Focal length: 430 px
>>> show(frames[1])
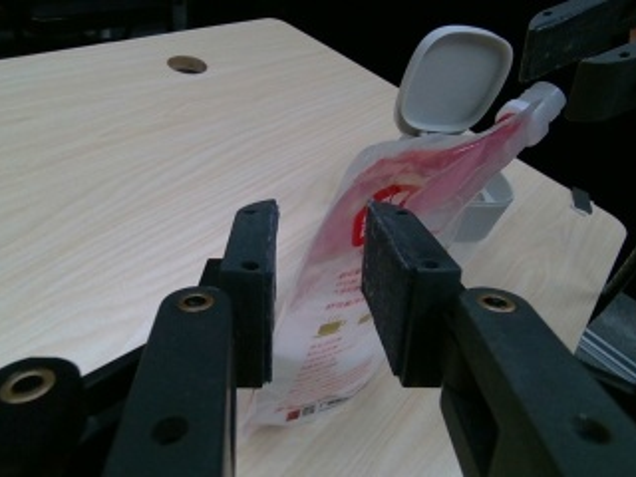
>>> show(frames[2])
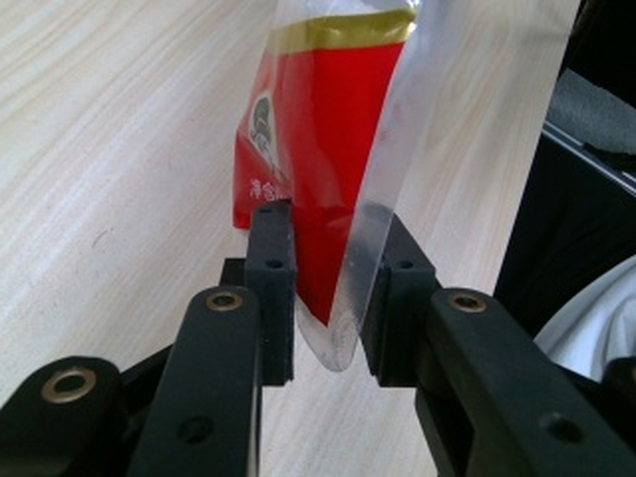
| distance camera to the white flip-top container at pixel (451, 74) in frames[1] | 31.7 cm. |
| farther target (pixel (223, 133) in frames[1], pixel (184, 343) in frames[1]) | Pixel (223, 133) in frames[1]. |
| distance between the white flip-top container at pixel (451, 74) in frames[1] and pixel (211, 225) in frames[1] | 21.7 cm. |
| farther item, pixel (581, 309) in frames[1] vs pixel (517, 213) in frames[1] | Pixel (517, 213) in frames[1]. |
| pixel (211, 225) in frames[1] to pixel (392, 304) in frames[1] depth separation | 26.4 cm. |
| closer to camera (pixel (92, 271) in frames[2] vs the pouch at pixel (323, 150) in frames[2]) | The pouch at pixel (323, 150) in frames[2]. |
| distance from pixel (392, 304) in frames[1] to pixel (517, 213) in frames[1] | 45.1 cm. |
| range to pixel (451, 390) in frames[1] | 7.9 cm. |
